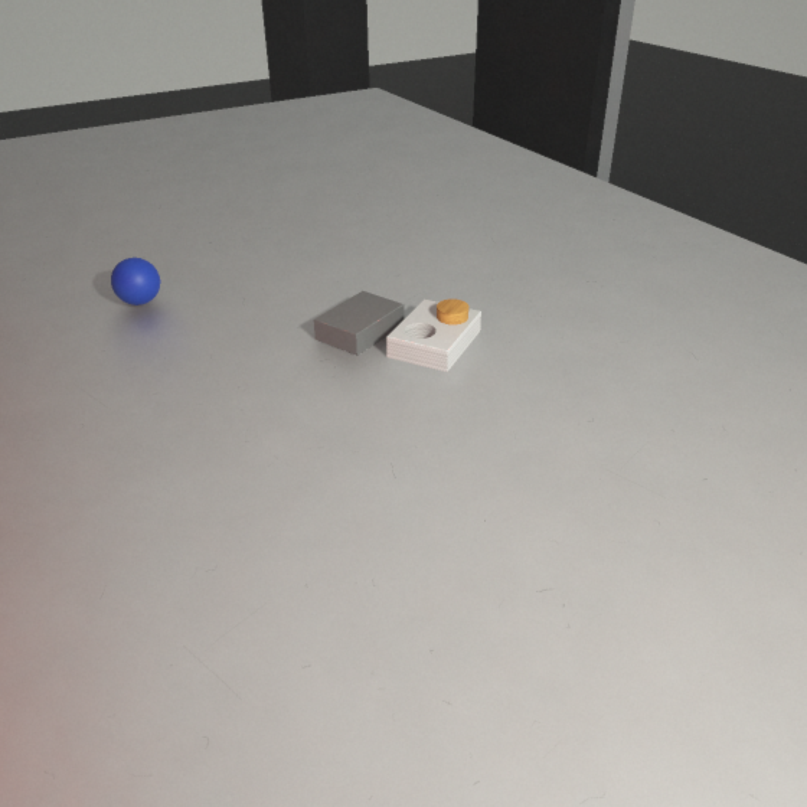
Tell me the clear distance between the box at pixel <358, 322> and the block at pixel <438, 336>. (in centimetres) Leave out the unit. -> 1.2
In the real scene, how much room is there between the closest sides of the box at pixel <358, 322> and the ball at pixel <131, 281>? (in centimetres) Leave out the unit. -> 18.0
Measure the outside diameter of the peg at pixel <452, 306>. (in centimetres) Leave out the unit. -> 3.0
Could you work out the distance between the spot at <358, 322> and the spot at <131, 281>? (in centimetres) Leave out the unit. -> 23.5
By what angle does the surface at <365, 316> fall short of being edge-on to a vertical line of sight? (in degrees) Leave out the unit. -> 90
